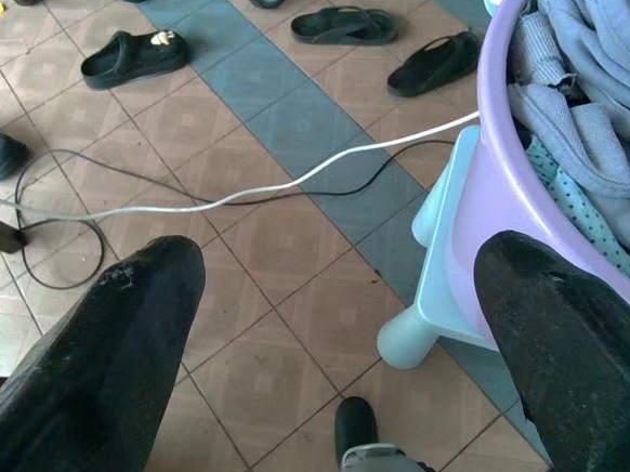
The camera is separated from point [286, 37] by 1020 mm.
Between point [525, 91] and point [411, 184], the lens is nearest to point [525, 91].
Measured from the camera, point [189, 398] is 773 mm away.
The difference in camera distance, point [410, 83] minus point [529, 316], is 843 mm.
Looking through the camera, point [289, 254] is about 853 mm away.
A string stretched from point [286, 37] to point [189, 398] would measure 810 mm.
